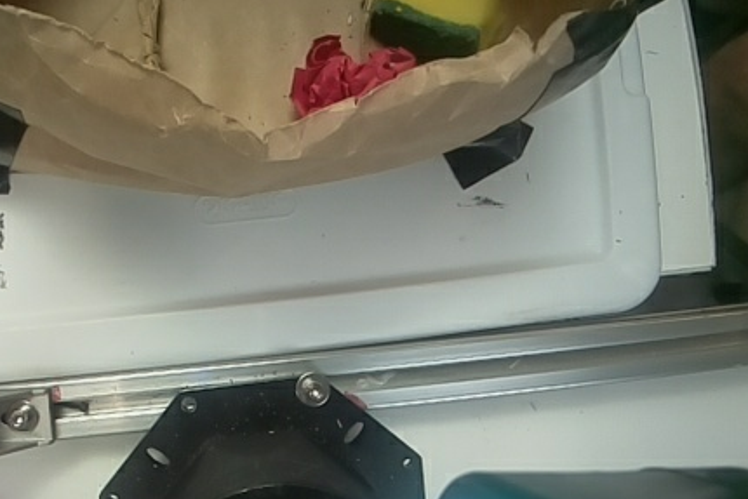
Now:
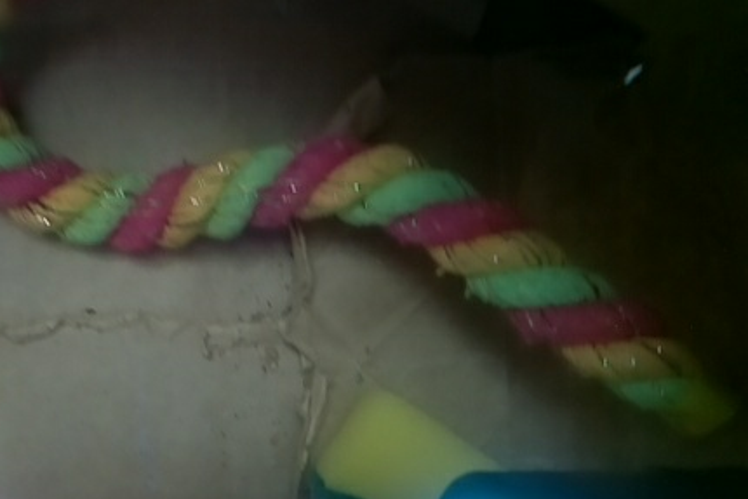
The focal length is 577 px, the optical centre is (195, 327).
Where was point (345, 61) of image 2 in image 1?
out of view
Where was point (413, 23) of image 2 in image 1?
out of view
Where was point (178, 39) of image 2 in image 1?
out of view
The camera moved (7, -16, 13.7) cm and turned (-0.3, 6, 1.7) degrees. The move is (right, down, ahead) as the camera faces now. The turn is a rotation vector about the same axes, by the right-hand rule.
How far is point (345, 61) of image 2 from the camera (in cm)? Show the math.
Match in image 1: out of view, so can't triangulate
Depth by eye: about 14.1 cm
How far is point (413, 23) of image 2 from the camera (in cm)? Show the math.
Match in image 1: out of view, so can't triangulate
Depth by eye: about 14.0 cm
